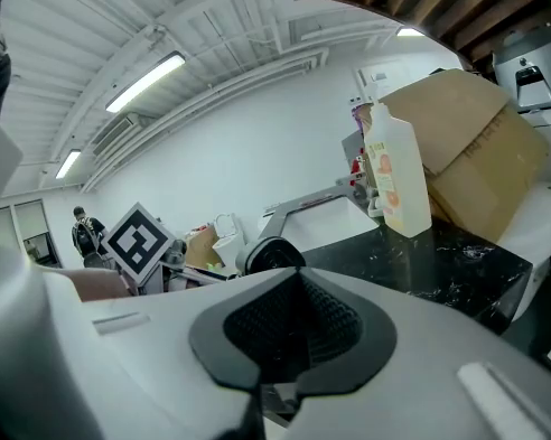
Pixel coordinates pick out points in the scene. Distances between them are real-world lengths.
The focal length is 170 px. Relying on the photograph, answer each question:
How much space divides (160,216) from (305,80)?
12.671 ft

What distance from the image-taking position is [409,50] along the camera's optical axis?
1532 millimetres

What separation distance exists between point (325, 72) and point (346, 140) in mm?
2043

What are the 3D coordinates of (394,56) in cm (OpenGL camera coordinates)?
(207.8, 288.7, -166.1)

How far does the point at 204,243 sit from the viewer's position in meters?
2.648

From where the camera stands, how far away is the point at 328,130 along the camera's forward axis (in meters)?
2.332

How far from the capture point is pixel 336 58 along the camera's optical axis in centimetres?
192.1

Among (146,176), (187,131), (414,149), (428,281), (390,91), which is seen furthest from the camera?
(146,176)

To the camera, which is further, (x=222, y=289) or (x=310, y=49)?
(x=310, y=49)

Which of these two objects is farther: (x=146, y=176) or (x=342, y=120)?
(x=146, y=176)

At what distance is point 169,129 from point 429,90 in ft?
12.163

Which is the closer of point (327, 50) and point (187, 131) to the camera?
point (327, 50)

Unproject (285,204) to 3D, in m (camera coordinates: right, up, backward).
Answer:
(0.058, 0.097, -1.051)

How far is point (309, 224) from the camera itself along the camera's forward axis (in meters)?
0.767

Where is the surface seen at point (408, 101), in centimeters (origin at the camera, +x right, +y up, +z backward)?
(34.5, 30.3, -28.8)

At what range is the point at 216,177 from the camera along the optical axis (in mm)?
2883

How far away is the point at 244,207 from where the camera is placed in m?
2.955

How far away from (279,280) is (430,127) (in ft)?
1.468

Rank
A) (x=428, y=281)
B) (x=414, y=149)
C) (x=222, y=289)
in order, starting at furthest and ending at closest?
(x=414, y=149) > (x=428, y=281) > (x=222, y=289)

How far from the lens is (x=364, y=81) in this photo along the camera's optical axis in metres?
1.959

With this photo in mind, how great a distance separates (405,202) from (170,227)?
13.022 ft

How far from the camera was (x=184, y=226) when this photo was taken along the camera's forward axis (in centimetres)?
329.8

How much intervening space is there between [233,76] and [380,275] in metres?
3.297
